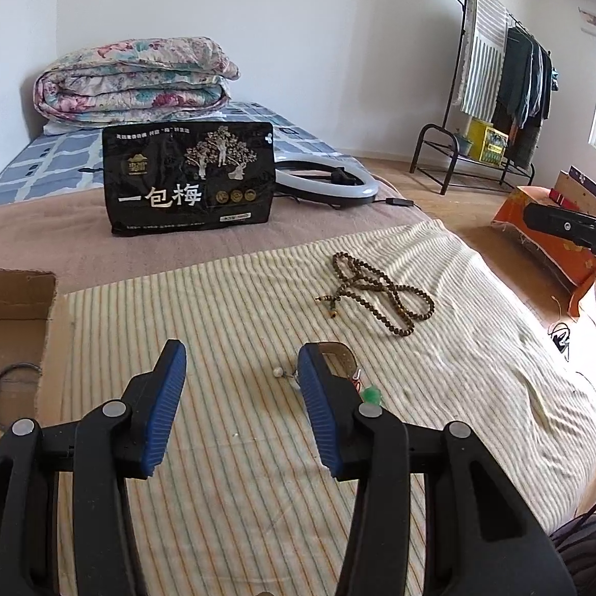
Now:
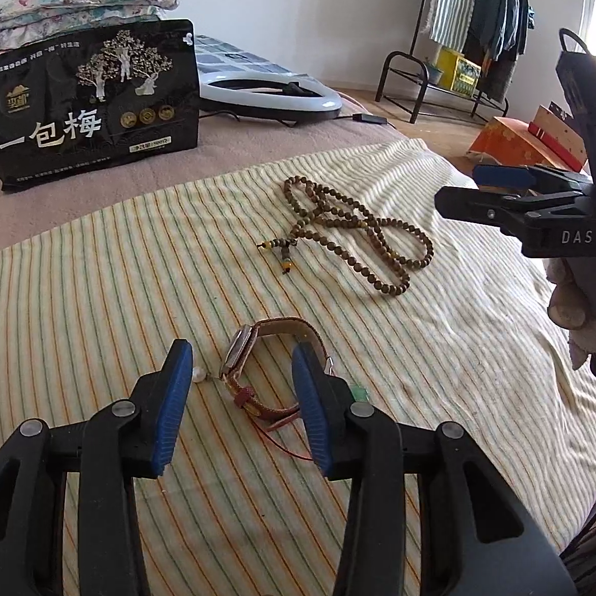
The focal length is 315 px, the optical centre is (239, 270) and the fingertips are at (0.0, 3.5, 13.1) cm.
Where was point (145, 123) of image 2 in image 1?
[234, 200]
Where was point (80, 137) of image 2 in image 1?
[184, 204]
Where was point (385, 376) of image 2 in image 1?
[393, 385]
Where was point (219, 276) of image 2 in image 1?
[290, 316]
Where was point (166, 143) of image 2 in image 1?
[247, 217]
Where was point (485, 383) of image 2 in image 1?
[465, 398]
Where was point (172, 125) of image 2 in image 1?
[253, 205]
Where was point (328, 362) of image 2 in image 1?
[356, 373]
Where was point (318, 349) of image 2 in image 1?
[350, 363]
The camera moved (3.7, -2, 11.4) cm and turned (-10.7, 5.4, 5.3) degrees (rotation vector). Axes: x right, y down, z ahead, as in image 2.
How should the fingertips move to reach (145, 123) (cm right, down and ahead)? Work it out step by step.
In image 1: (234, 200)
Lens distortion: too large to triangulate
Depth by eye: about 28.4 cm
Right of the camera: about -9.5 cm
Down from the camera: about -14.9 cm
Offset = (right, down, depth) - fingertips = (-9.5, -14.9, 28.4) - (0.0, 3.5, 13.1) = (-9.5, -18.4, 15.3) cm
Between the fingers? no
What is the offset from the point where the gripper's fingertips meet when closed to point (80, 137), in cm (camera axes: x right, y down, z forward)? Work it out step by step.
In image 1: (184, 204)
Lens distortion: too large to triangulate
Depth by eye: about 26.7 cm
Right of the camera: about -16.0 cm
Down from the camera: about -13.3 cm
Offset = (right, down, depth) - fingertips = (-16.0, -13.3, 26.7) - (0.0, 3.5, 13.1) = (-16.0, -16.8, 13.6) cm
Between the fingers? no
